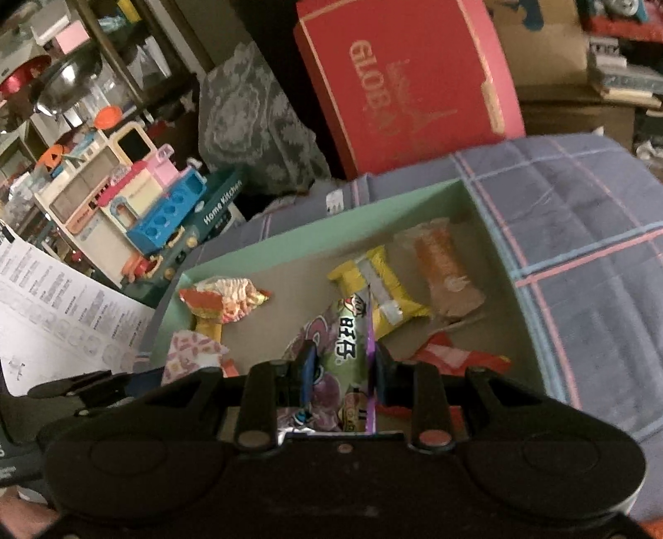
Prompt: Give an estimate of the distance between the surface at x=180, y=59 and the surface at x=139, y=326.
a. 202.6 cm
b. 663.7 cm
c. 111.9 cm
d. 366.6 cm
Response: c.

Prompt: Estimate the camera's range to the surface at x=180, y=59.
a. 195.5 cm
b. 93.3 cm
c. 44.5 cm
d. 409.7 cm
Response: b.

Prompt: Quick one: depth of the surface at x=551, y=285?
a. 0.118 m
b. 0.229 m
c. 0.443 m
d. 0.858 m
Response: b.

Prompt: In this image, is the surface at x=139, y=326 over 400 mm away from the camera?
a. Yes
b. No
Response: a.

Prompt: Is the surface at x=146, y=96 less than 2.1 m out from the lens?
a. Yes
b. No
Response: a.

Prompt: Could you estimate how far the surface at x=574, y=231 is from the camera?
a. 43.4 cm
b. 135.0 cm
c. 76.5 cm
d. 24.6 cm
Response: d.

